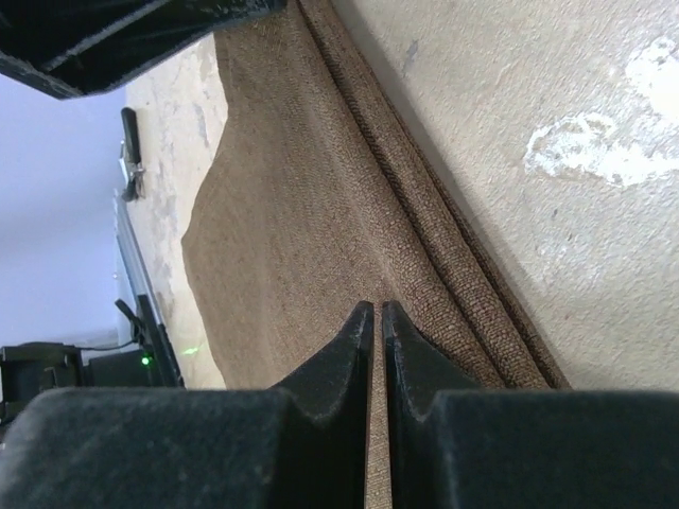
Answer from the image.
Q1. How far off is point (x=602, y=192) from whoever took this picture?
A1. 3.6 in

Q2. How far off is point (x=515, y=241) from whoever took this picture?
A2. 4.3 in

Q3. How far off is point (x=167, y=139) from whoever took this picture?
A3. 16.1 in

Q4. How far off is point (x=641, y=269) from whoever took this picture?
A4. 3.3 in

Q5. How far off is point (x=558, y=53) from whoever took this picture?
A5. 3.8 in

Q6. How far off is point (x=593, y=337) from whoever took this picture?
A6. 3.7 in

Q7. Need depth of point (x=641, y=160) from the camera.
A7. 3.3 in

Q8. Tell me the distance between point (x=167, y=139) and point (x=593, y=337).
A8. 15.4 in

